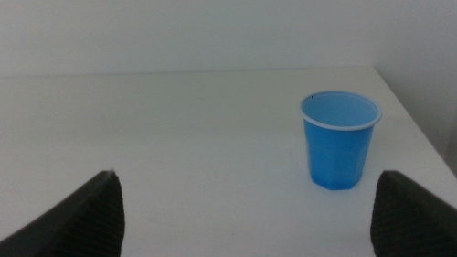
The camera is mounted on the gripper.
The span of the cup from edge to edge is 5.8 cm.
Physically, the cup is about 9.2 cm in length.
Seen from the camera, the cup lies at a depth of 39.7 cm.
